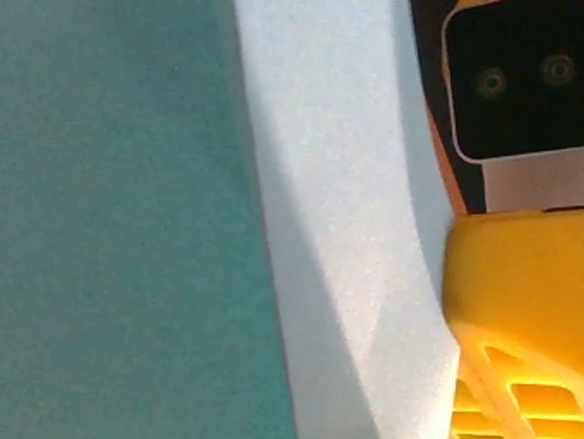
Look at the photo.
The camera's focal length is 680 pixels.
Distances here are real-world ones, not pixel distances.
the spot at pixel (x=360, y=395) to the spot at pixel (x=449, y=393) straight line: 0.029m
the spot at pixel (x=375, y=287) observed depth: 0.080m
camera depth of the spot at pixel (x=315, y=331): 0.071m
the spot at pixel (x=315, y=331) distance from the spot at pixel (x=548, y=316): 0.047m
